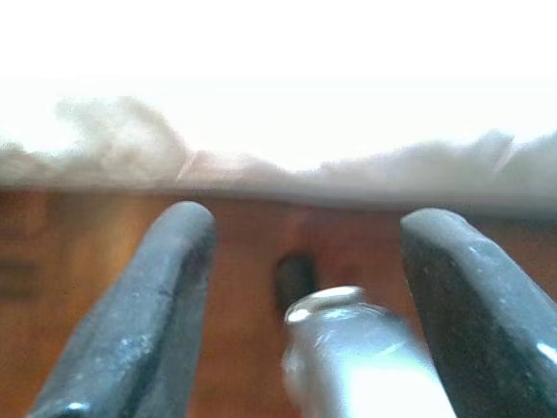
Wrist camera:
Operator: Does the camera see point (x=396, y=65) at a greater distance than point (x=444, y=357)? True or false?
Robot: true
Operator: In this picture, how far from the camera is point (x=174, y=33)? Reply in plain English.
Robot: From the viewpoint of this photo, point (x=174, y=33) is 19 centimetres away.
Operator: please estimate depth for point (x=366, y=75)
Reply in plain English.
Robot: Seen from the camera, point (x=366, y=75) lies at a depth of 20 centimetres.
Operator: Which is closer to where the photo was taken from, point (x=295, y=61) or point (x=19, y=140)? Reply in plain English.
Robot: Of the two, point (x=295, y=61) and point (x=19, y=140), the one nearest the camera is point (x=295, y=61).
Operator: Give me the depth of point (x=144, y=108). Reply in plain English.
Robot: Judging by eye, point (x=144, y=108) is 21 centimetres from the camera.
